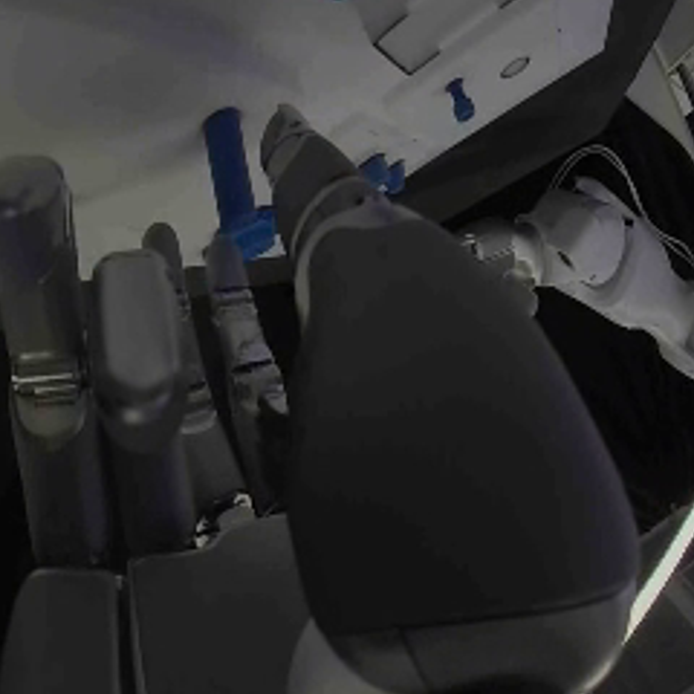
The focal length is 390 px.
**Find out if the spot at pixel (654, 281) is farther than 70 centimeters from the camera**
No

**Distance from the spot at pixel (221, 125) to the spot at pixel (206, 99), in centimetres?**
1.2

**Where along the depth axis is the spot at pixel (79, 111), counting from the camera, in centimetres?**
11.1

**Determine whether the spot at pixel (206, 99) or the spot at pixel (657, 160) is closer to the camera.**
spot at pixel (206, 99)

